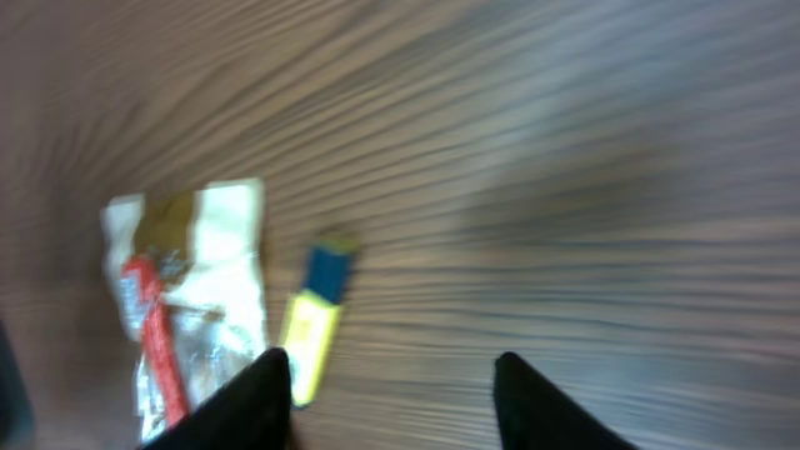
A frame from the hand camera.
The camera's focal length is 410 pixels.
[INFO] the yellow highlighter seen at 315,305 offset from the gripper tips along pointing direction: 109 mm
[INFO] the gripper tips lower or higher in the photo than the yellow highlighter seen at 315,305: lower
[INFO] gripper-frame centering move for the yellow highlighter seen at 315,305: 44 mm to the left; 60 mm down
